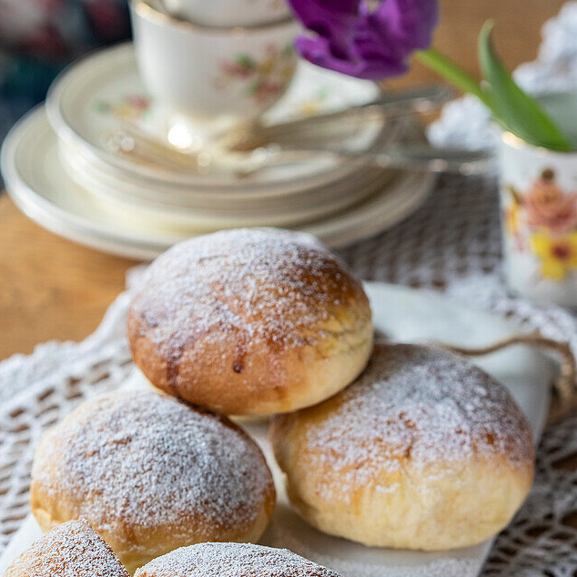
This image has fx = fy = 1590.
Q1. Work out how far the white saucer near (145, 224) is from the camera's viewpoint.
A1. Maybe 66.9 cm.

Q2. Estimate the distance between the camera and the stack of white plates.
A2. About 66.3 cm from the camera.

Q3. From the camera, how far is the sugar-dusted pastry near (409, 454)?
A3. Depth: 52.1 cm.

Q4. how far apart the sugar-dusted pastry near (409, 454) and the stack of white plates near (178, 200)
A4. Estimated: 19.2 cm.

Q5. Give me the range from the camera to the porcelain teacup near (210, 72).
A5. 68.3 cm, roughly.

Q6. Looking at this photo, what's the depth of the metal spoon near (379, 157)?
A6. I'd say 68.4 cm.

